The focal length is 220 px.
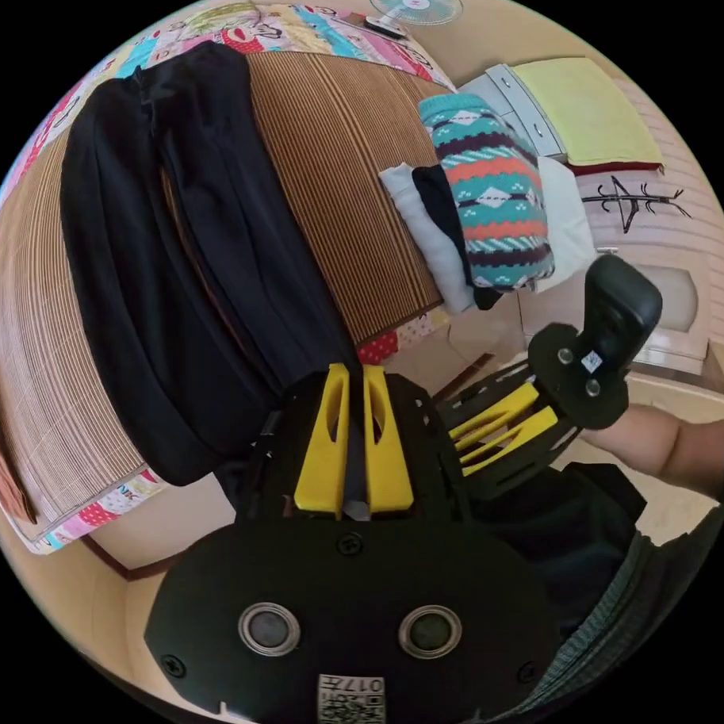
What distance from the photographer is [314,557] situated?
1.60 inches

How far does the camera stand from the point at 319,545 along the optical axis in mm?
43

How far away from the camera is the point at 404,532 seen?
0.153 ft

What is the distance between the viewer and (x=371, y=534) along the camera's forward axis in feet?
0.152

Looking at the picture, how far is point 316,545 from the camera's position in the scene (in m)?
0.043

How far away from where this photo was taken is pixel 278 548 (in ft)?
0.137
